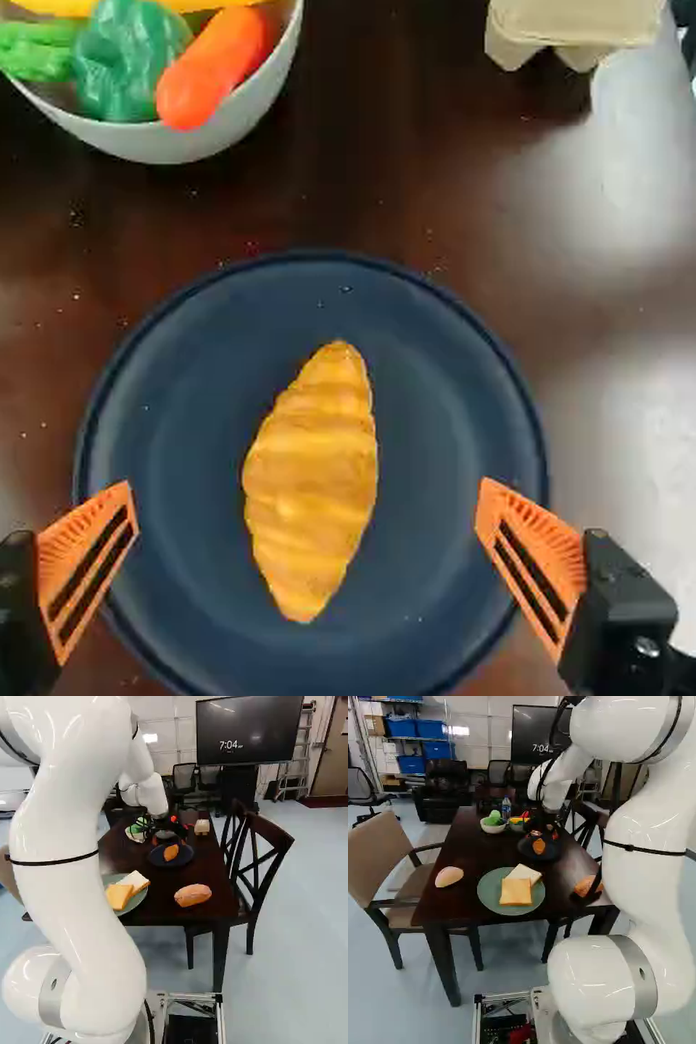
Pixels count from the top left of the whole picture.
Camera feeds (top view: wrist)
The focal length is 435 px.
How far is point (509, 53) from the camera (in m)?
0.259
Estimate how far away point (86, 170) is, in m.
0.273
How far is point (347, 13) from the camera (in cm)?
28.1
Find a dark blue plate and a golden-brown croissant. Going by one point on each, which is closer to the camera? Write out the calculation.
Dark blue plate: at (179, 400), depth: about 24.7 cm
Golden-brown croissant: at (312, 480), depth: about 20.4 cm
Depths: 20.4 < 24.7
Closer to the camera: golden-brown croissant
